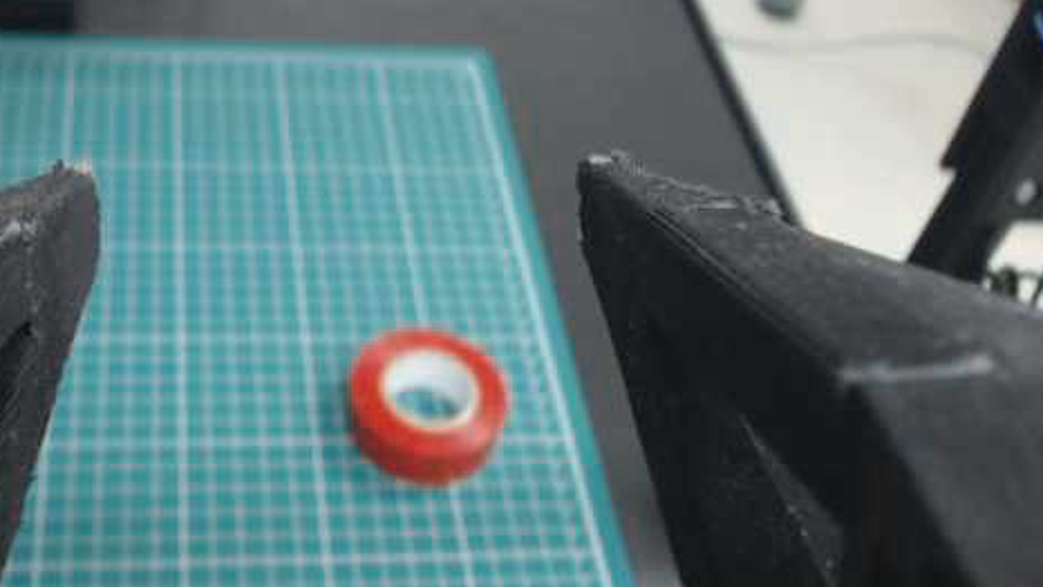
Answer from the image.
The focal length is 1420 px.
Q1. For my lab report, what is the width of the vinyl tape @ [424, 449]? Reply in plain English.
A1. The real width of the vinyl tape @ [424, 449] is roughly 6.0 centimetres.

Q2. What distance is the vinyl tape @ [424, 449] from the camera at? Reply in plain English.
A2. In camera coordinates, the vinyl tape @ [424, 449] has a depth of 52.3 centimetres.

